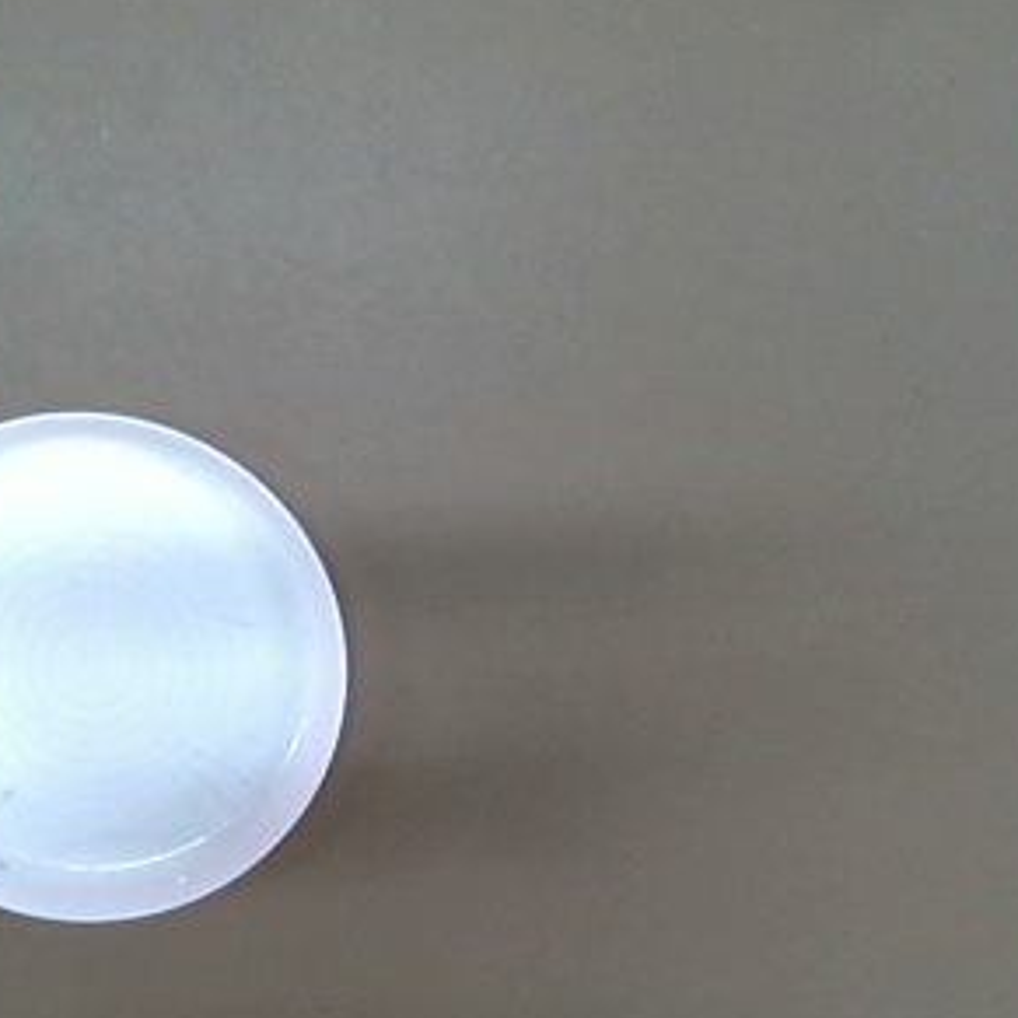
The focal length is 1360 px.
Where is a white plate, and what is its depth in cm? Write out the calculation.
Position in the image: (78, 634)
Opposite edges: (82, 414), (82, 918)
Size in pixels = 918 - 414 = 504 px
Physical size: about 18.3 cm
Distance = focal length * physical size / size in pixels = 1360 * 18.3 / 504 = 49.4 cm
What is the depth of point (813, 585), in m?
0.51
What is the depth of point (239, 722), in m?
0.50
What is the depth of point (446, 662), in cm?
50.2
